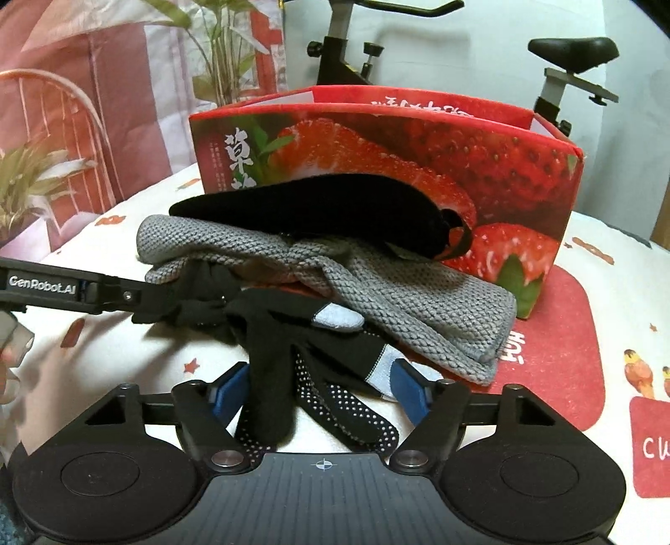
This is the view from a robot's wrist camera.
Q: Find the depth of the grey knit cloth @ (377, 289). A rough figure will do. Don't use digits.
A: eighteen centimetres
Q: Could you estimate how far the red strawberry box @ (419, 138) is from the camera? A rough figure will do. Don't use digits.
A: sixteen centimetres
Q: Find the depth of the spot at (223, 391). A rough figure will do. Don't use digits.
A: ten centimetres
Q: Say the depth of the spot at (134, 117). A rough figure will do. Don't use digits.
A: thirty-nine centimetres
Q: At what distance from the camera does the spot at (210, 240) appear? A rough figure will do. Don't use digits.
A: twenty-one centimetres
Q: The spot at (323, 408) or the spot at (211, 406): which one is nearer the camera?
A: the spot at (211, 406)
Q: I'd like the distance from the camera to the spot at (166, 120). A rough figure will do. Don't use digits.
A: forty-five centimetres
